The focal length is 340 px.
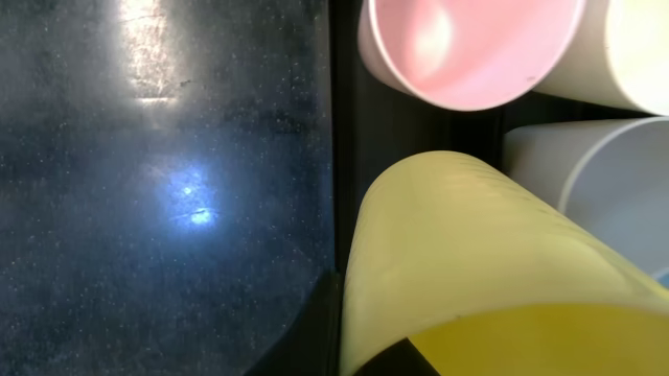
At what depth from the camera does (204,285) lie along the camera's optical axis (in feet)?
0.742

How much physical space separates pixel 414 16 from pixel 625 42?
0.315ft

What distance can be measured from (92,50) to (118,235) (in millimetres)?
108

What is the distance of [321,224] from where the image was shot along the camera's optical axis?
22.6 centimetres

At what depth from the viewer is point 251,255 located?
0.226 m

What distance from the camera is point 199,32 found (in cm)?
18.8

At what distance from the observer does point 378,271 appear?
8.2cm

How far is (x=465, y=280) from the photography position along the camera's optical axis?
0.224 feet

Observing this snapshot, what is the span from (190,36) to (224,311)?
177 millimetres

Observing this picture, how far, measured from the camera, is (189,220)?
0.214m

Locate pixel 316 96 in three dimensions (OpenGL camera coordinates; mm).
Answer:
(-7, 56, -205)

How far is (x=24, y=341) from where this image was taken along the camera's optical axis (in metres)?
0.219

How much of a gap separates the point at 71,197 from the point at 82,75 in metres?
0.072

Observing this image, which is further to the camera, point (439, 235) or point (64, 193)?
point (64, 193)

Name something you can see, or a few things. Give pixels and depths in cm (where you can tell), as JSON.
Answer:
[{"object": "pink cup", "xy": [471, 42]}, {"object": "yellow cup", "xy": [471, 260], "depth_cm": 7.3}]

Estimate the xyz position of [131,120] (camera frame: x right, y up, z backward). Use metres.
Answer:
(-0.114, 0.040, -0.195)

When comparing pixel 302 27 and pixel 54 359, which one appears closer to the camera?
pixel 302 27

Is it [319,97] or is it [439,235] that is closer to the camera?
[439,235]
